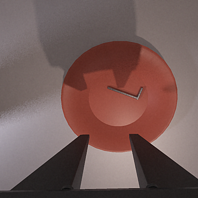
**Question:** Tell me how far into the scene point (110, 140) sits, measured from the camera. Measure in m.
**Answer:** ~0.19 metres.

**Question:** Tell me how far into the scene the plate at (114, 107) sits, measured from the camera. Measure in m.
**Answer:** ~0.19 metres.

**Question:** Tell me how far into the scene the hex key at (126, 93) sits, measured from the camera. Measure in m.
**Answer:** ~0.18 metres.

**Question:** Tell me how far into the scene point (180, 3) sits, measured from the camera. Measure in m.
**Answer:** ~0.15 metres.

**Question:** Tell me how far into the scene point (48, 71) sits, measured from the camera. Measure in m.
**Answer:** ~0.18 metres.

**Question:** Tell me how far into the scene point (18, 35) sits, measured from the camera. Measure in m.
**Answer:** ~0.17 metres.

